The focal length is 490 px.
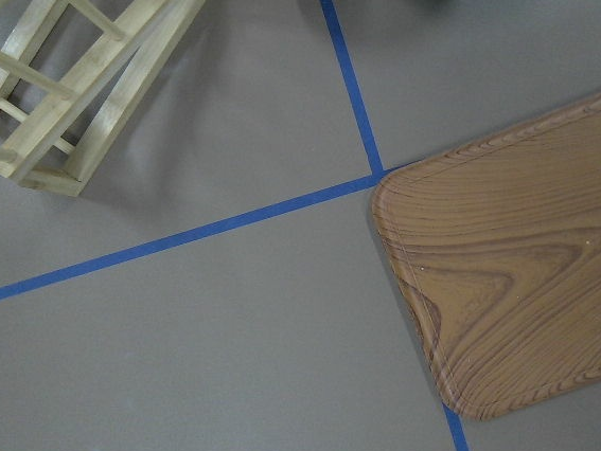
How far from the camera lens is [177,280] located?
0.43 m

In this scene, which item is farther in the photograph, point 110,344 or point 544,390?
point 110,344

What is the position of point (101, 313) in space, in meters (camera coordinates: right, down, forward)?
(-0.172, 0.077, 0.431)

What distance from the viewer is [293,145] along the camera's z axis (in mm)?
419

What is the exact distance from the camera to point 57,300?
434 millimetres

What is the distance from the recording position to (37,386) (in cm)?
43.4

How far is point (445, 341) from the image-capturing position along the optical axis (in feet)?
1.29

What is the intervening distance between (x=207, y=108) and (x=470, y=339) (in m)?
0.29

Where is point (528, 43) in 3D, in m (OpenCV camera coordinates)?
(0.188, -0.150, 0.403)

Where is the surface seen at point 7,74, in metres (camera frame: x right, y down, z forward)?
(-0.246, -0.127, 0.423)

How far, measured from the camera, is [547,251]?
0.39 metres

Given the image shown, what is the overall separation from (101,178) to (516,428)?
40.9 cm

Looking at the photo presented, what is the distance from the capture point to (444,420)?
404 mm

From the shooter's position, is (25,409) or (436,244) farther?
(25,409)

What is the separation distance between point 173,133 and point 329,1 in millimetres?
173

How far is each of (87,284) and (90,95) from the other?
0.17 meters

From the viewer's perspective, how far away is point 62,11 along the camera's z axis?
43.1 centimetres

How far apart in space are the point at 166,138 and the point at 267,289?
15.6 cm

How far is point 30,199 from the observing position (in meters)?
0.44

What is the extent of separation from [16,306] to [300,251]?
254mm
